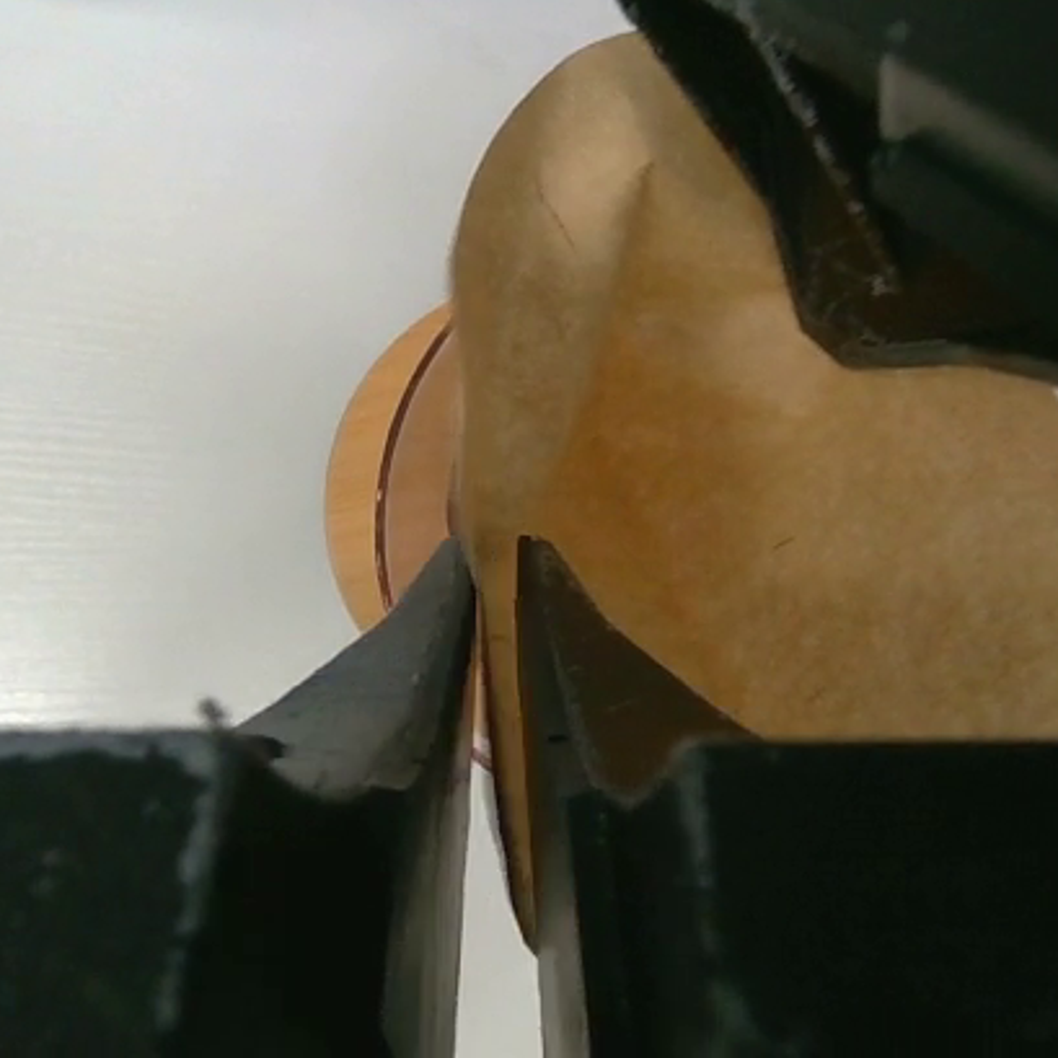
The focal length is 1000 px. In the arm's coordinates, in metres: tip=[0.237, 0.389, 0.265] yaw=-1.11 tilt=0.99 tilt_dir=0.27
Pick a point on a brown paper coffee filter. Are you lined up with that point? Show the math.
Brown paper coffee filter: pixel (857, 554)
Going straight down, the gripper lands at: (484, 541)
Error right in the picture ≈ 0.063 m
Error up in the picture ≈ -0.003 m
Picture right, in the arm's axes = (cos(yaw), sin(yaw)) = (cos(-1.11), sin(-1.11)) = (0.445, -0.896)
Picture up, in the arm's axes = (-sin(yaw), cos(yaw)) = (0.896, 0.445)
Move = error right × picture right + error up × picture up = 0.063 × (0.445, -0.896) + (-0.003) × (0.896, 0.445) = (0.025, -0.058) m
New position = tip + move = (0.237, 0.389) + (0.025, -0.058) = (0.262, 0.331) m
Distance to move = √(0.025² + (-0.058)²) = 0.063 m
Lined up (within 0.02 m)? 0.063 ≥ 0.02, so no
